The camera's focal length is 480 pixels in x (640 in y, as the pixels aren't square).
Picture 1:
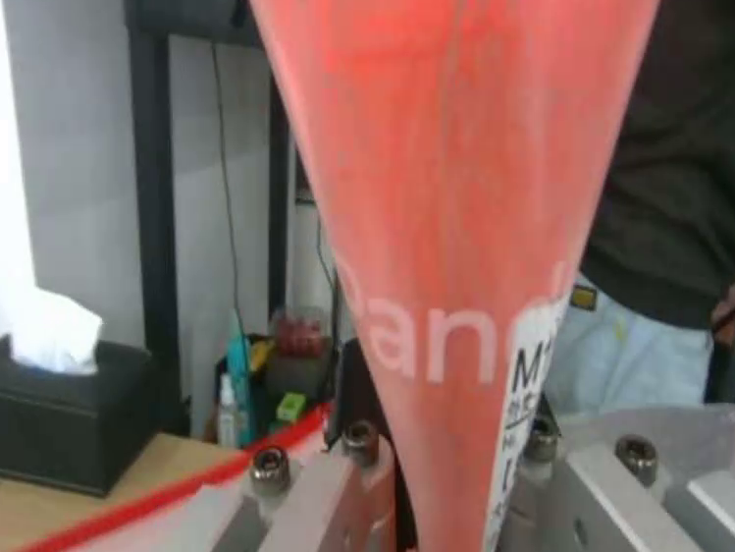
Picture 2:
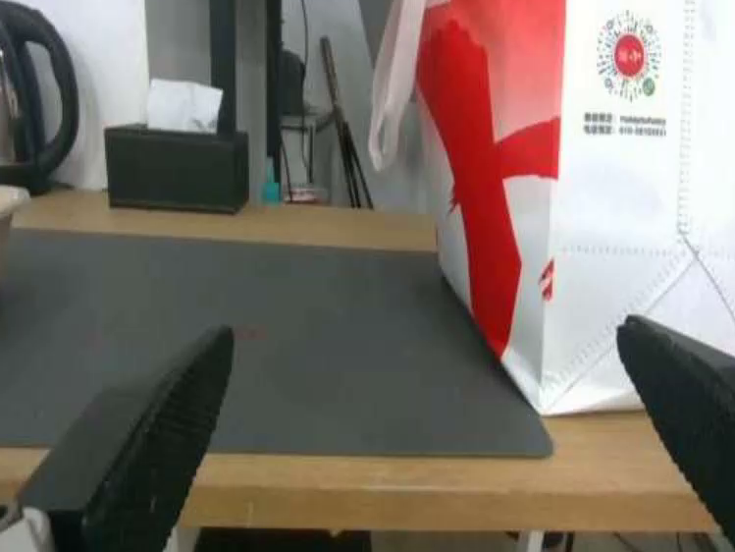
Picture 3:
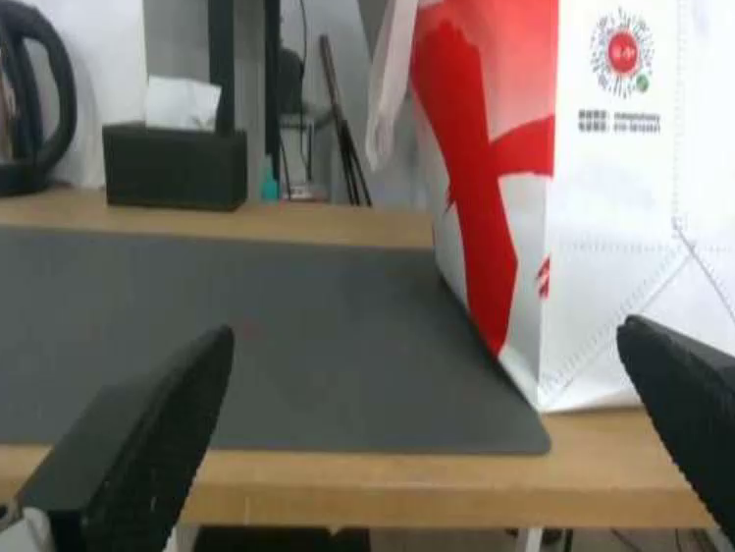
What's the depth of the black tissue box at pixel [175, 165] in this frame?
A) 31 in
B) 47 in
A)
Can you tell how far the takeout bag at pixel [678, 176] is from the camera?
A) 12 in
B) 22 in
A)
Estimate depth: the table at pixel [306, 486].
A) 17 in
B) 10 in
B)
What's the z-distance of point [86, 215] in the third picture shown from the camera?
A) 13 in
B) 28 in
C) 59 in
B)
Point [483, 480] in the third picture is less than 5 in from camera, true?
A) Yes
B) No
B)
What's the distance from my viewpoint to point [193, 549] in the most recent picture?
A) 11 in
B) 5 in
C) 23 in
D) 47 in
D)
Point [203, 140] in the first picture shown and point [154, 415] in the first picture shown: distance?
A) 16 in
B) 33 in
A)
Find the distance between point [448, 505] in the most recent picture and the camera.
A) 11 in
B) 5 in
A)
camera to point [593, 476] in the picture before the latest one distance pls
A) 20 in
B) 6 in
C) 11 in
C)
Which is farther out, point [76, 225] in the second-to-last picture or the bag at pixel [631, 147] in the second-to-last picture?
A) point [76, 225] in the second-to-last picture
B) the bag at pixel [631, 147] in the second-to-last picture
A)
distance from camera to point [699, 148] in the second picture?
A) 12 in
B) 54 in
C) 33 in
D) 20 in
A)
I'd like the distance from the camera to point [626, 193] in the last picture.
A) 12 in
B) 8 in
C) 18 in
A)
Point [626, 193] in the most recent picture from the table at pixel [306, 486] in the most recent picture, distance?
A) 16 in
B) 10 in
B)
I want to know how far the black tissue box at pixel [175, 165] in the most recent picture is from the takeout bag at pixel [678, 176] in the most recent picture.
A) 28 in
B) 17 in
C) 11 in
A)
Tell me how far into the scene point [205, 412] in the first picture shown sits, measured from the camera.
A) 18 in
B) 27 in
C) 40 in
C)
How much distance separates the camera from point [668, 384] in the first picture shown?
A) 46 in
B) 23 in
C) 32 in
C)
